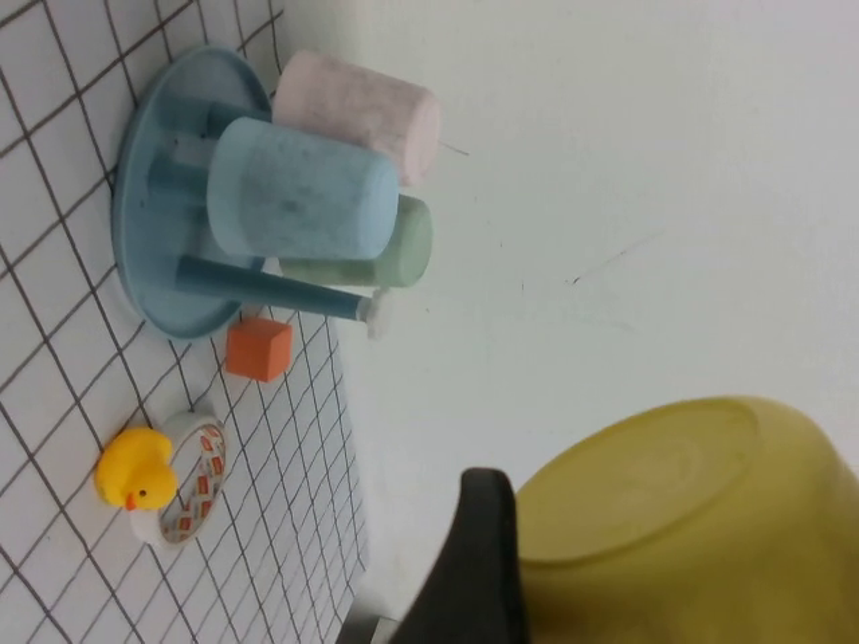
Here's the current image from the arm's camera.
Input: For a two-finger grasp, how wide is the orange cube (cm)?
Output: 4.7 cm
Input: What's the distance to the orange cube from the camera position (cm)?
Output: 55.9 cm
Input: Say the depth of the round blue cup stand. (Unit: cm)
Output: 43.3 cm
